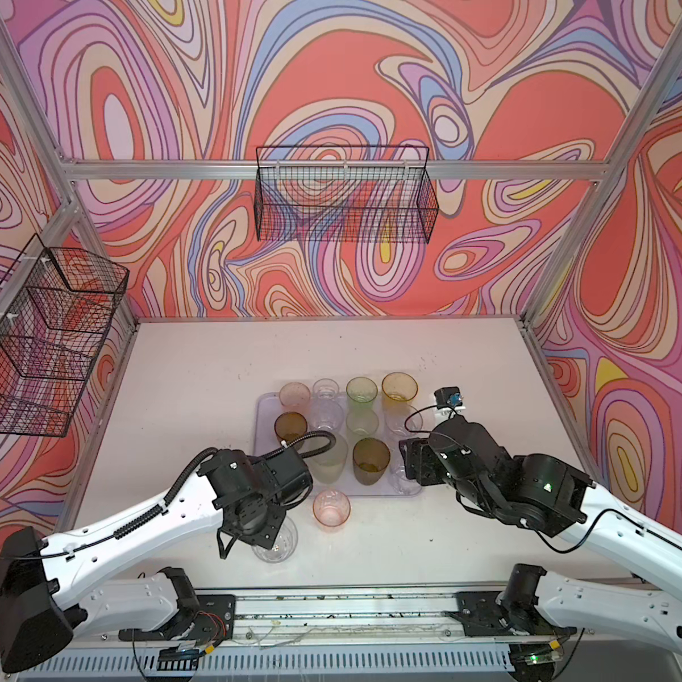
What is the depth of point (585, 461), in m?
0.996
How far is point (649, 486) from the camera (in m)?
0.833
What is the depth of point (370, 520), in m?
0.860
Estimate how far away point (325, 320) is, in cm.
126.5
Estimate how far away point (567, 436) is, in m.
0.997
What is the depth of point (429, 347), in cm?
116.7
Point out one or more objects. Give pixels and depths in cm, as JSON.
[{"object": "clear cup", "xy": [397, 412], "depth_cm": 99.2}, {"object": "peach cup", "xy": [295, 396], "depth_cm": 99.2}, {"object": "bright green cup", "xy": [361, 391], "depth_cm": 103.1}, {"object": "yellow plastic cup", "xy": [399, 390], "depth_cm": 102.4}, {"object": "small clear cup", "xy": [325, 391], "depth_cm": 104.6}]
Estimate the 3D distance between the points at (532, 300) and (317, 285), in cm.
63.1
